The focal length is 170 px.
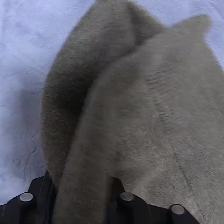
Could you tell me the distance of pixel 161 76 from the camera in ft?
0.413

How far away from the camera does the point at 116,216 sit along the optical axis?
6.9 cm

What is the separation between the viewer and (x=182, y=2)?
11.5 cm

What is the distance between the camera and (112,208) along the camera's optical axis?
74mm

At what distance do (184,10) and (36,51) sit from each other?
128 millimetres

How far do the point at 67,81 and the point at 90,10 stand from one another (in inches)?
2.34

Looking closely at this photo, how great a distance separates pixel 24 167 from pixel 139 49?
0.478 feet

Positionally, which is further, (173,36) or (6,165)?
(6,165)

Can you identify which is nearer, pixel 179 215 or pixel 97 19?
pixel 179 215

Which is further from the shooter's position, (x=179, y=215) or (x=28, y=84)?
(x=28, y=84)

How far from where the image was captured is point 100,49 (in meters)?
0.119

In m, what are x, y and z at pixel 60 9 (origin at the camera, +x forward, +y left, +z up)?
(0.116, 0.037, 0.083)

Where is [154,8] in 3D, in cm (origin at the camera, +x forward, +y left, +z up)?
(11.7, -3.8, 8.2)

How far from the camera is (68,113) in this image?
0.116 m

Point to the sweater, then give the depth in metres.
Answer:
(158, 109), 0.127 metres

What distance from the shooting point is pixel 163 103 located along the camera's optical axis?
0.128 metres

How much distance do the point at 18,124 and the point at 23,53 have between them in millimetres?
61

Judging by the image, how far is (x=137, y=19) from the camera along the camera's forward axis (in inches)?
4.70
